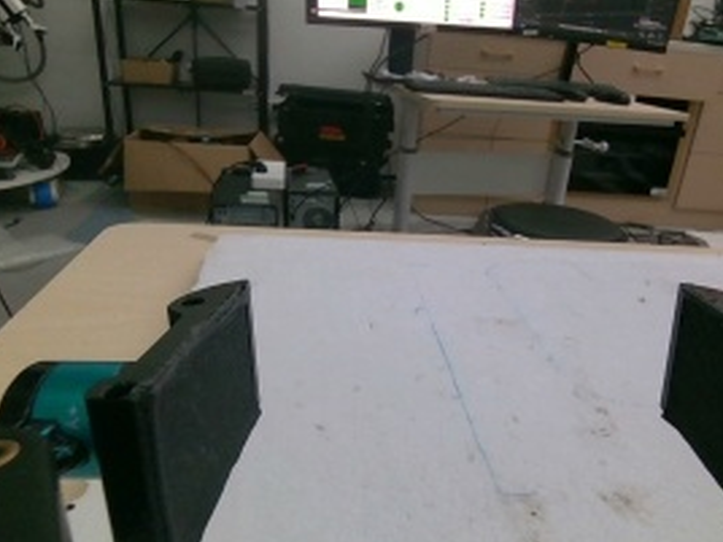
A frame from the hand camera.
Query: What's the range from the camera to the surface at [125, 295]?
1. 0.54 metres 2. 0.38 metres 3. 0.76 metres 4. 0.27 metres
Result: 2
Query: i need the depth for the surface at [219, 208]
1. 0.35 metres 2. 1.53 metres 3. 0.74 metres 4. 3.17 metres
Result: 2
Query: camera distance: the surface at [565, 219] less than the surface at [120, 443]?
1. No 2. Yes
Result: 1
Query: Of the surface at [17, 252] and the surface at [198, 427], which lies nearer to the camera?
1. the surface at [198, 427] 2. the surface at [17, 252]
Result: 1
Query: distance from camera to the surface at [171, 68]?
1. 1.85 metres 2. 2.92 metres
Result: 2
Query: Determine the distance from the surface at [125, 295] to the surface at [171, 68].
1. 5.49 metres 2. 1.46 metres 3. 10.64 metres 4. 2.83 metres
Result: 4
